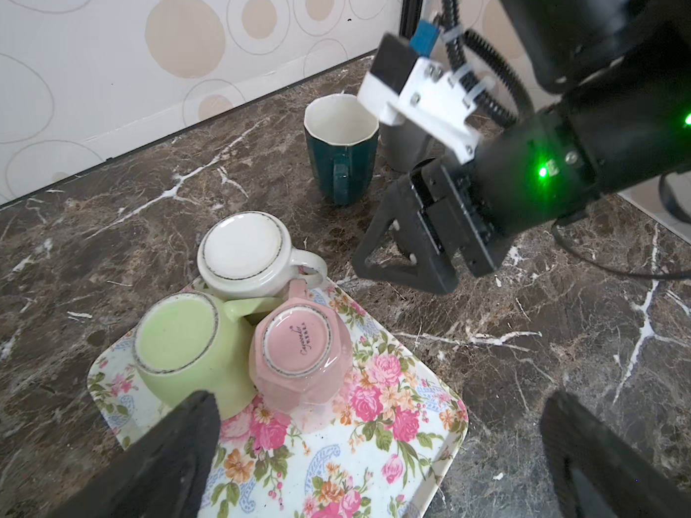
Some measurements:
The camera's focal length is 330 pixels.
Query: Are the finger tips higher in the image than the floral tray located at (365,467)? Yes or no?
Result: yes
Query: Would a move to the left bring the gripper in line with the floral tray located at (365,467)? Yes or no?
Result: yes
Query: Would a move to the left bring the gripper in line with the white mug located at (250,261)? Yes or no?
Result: yes
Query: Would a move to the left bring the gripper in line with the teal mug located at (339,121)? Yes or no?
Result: yes
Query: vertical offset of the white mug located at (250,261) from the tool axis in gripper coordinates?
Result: down: 7.6 cm
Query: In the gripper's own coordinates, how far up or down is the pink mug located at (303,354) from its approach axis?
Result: down: 9.2 cm
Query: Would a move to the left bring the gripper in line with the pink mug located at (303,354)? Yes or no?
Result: yes
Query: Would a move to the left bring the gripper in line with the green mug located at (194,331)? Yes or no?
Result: yes
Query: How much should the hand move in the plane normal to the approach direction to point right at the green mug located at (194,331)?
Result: left: 13.2 cm / down: 8.5 cm
